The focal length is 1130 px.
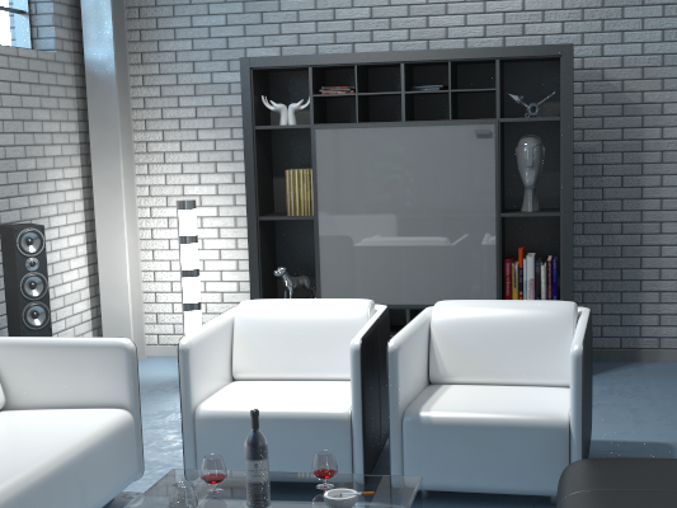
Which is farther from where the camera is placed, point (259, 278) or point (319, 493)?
point (259, 278)

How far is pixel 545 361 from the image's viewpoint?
4.79 meters

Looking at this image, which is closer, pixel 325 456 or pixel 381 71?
pixel 325 456

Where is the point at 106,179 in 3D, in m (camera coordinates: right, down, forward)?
(-1.48, -0.47, 7.27)

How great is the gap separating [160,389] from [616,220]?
2.96 metres

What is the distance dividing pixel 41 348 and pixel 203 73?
3156 mm

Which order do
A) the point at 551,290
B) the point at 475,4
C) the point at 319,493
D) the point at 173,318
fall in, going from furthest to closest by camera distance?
1. the point at 173,318
2. the point at 475,4
3. the point at 551,290
4. the point at 319,493

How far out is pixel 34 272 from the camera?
18.9 feet

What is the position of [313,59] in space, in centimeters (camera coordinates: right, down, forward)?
(-15, -113, 662)

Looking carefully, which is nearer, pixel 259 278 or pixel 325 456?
pixel 325 456

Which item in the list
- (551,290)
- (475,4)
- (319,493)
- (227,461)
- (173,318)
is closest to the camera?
(319,493)

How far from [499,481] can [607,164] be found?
3.15 metres

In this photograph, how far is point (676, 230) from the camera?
6.87m

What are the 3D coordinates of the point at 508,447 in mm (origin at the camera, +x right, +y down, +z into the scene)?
(653, 744, 4278)

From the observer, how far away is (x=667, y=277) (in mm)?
6909

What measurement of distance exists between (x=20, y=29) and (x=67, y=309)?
5.71ft

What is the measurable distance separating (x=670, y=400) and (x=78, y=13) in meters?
4.39

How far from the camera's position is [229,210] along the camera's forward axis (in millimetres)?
7456

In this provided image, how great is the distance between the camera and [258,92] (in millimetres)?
6845

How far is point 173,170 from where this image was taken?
7507mm

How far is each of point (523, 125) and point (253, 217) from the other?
5.63 ft

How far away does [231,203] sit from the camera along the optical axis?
7.45 metres

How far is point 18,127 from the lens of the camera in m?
6.56
